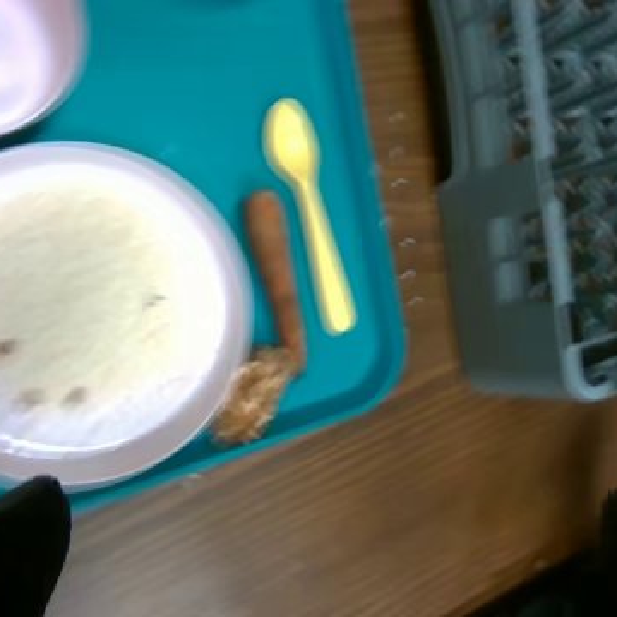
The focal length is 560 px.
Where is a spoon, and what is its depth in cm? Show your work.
Position in the image: (290, 131)
Edges: (277, 101), (346, 329)
Size in the image = √((346 - 277)² + (329 - 101)²) = 238 px
Physical size ≈ 15.9 cm
Depth = focal length · physical size / size in the image = 560 · 15.9 / 238 = 37.4 cm
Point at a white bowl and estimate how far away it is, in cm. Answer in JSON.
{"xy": [53, 328], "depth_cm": 31.1}
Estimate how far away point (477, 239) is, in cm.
41.3
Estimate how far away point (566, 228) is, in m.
0.47
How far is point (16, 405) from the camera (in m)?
0.30
